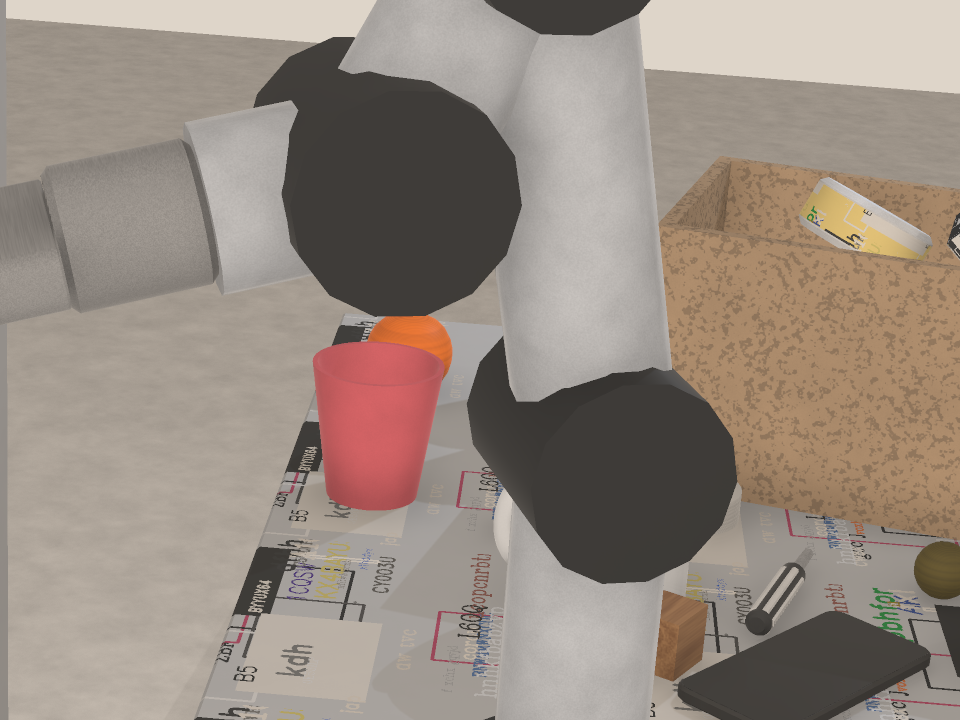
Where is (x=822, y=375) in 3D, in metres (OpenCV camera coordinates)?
(0.210, 0.009, 1.344)

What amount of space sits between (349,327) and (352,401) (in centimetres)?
35.7

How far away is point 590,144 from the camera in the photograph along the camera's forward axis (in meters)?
0.850

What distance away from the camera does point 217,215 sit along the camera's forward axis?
0.817m

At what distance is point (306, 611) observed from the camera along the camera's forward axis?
119.5 centimetres

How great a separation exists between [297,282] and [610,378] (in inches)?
121.67

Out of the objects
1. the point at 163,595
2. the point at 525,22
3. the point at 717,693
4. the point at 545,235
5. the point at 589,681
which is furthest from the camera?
the point at 163,595

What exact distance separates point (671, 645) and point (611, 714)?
203 mm

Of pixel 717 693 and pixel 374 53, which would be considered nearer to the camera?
pixel 374 53

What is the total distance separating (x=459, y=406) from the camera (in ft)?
4.951

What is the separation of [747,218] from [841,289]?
0.694ft

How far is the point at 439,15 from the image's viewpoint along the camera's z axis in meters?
0.821

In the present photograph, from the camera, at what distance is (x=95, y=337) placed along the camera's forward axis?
11.790 feet

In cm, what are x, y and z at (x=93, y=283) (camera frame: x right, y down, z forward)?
(-14.4, -2.9, 82.0)

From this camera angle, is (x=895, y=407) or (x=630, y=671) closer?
(x=630, y=671)

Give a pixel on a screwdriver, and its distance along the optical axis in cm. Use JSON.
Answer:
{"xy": [777, 595], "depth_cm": 121.9}

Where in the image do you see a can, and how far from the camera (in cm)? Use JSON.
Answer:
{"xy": [860, 223], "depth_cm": 139.8}

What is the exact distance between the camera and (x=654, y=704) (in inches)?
44.18

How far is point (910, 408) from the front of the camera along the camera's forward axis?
4.374ft
